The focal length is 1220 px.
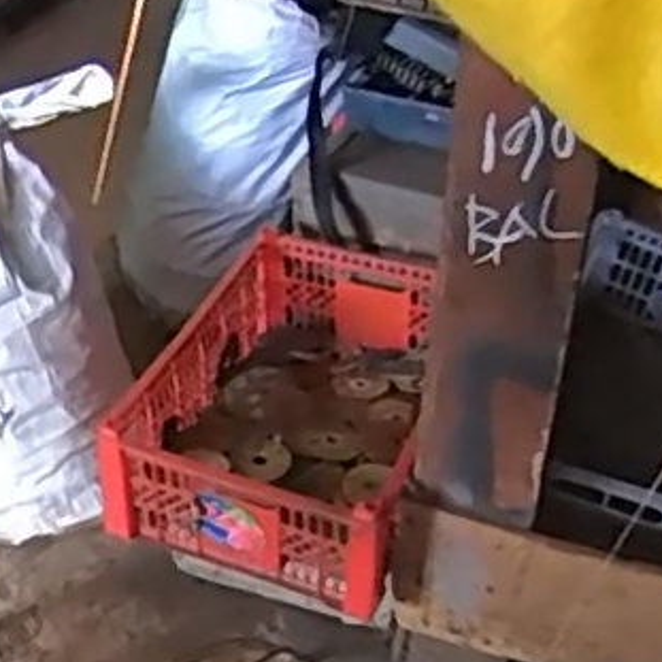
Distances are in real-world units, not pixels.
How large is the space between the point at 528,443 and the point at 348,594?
0.264 meters

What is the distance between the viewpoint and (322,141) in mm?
1548

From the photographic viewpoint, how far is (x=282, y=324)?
1.592 metres

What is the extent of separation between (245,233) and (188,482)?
491 millimetres

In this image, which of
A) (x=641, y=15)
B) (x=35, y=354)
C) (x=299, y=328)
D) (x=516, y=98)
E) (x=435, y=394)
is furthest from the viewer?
(x=299, y=328)

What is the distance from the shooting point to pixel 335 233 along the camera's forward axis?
1.505 m

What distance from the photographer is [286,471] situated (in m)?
1.356

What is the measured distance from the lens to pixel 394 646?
55.08 inches

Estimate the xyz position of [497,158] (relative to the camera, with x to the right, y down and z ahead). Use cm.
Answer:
(13.1, -13.6, 98.8)

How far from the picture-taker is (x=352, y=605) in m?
1.260

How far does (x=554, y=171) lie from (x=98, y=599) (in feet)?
2.559

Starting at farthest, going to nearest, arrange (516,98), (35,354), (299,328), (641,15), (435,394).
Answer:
(299,328) → (35,354) → (435,394) → (516,98) → (641,15)

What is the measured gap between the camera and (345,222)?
1.544 meters

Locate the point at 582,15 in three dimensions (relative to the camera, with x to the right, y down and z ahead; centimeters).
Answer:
(3.2, -4.0, 16.0)

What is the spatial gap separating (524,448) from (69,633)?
1.986ft

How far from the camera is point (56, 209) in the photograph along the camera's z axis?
4.691ft

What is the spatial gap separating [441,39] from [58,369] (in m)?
0.593

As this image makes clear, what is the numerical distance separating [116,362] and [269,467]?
0.264 m

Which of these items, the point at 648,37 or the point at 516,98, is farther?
the point at 516,98

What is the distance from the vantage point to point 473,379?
3.649ft

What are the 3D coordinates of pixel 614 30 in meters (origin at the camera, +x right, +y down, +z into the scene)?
(0.036, -0.038, 0.162)

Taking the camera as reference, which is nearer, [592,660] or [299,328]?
[592,660]
